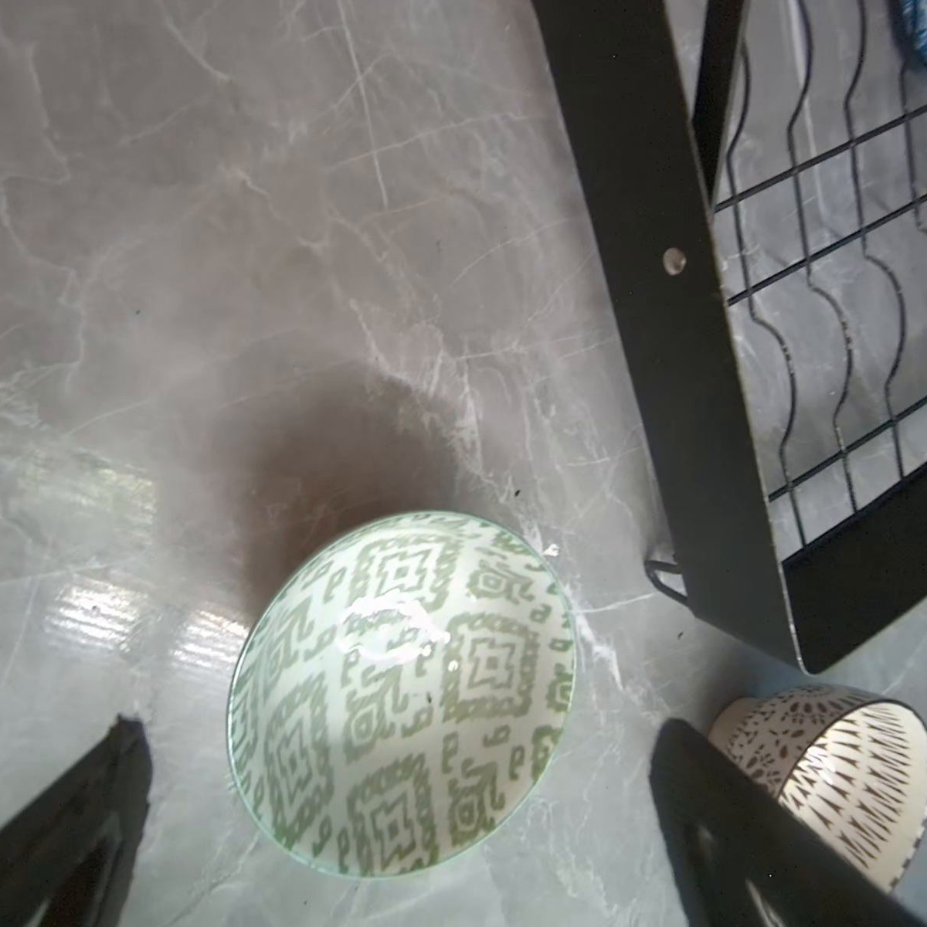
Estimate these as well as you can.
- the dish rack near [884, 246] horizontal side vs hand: right
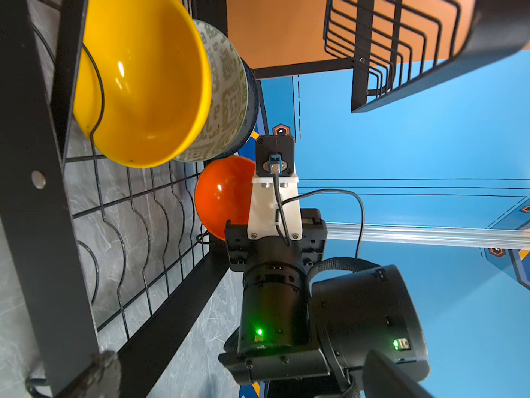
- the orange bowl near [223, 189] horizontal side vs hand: left
